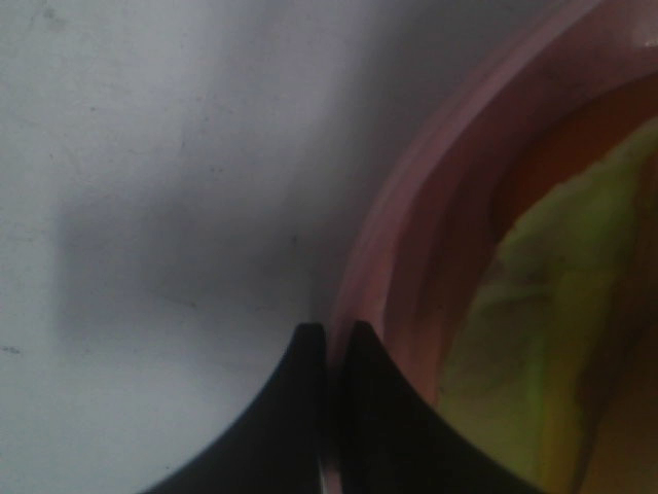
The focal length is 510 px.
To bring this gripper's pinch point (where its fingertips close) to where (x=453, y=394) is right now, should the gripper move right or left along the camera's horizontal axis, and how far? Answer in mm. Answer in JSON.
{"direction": "right", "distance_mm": 31}

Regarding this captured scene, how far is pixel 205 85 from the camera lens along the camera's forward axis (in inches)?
4.33

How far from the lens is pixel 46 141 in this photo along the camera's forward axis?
0.11m

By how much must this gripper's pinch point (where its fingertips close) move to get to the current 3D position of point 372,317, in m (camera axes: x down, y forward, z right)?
(-0.009, 0.006, 0.011)

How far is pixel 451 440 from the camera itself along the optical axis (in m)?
0.07

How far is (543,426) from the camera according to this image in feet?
0.42

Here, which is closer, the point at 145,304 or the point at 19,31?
the point at 19,31

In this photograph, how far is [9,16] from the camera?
0.10m

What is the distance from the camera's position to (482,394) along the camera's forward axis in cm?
12.8

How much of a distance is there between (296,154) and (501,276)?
0.183 feet

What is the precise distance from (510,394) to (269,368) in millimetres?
62

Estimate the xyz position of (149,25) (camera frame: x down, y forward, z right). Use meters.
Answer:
(-0.041, 0.104, -0.036)

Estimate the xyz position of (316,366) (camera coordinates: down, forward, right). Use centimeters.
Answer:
(2.6, 9.5, -0.2)

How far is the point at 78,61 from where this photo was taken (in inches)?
4.14

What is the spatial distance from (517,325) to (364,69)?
7.0 centimetres

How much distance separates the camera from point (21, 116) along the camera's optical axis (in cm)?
10.8

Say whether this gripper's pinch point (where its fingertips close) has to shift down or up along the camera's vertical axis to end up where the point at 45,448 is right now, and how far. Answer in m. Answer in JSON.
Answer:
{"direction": "down", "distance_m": 0.027}

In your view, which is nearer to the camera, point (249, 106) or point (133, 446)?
point (249, 106)

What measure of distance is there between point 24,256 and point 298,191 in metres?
0.06

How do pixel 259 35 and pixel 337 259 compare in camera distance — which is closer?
pixel 259 35

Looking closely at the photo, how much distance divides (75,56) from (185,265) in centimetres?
5.0

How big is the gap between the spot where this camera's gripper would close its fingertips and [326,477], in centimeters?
2.4

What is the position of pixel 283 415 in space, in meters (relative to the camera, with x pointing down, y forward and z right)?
(0.029, 0.079, -0.007)

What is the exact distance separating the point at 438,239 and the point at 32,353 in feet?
0.34

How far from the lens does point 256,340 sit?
0.13 meters
